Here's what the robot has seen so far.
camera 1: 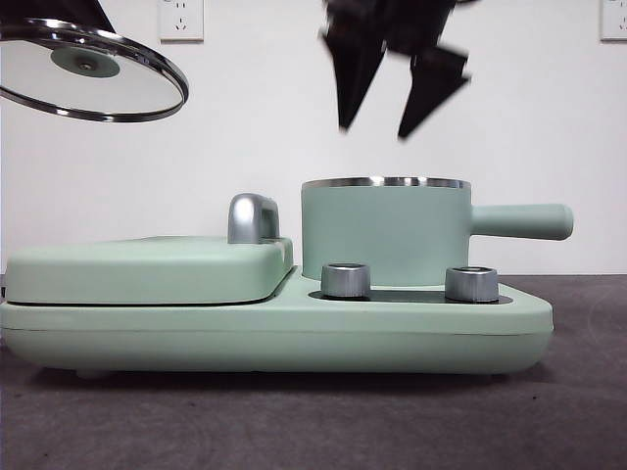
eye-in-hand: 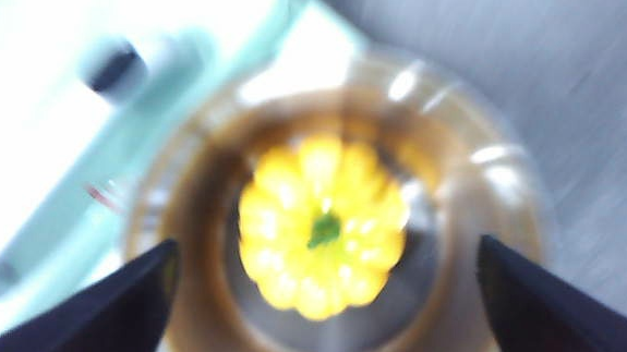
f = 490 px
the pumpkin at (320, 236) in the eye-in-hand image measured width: 7 cm
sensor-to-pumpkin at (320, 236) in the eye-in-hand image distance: 21 cm
